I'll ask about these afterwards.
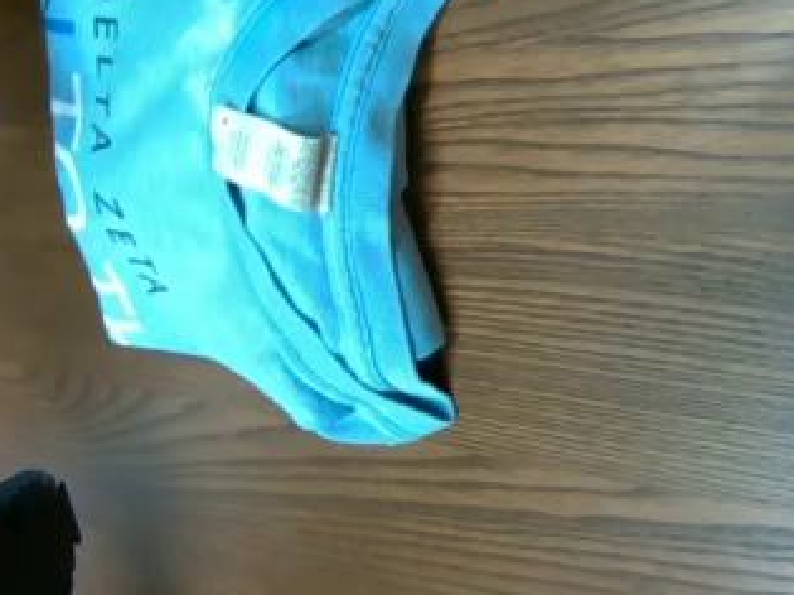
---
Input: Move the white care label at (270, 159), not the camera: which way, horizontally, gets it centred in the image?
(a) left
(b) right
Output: b
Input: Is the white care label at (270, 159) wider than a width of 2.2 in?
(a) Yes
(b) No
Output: b
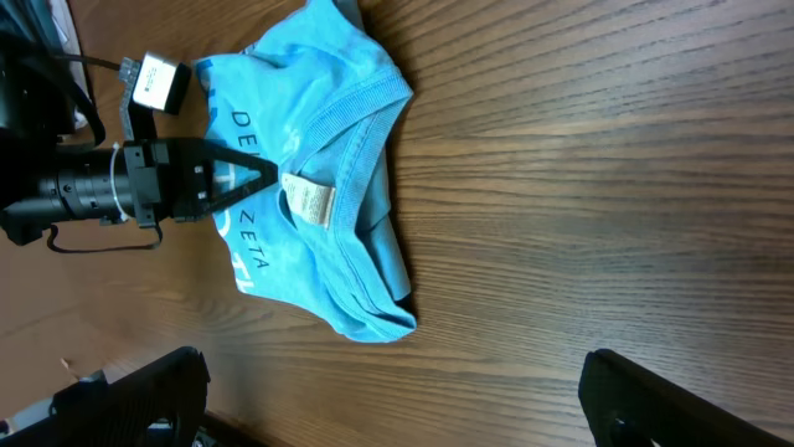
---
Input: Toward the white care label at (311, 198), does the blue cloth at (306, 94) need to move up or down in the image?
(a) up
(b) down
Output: b
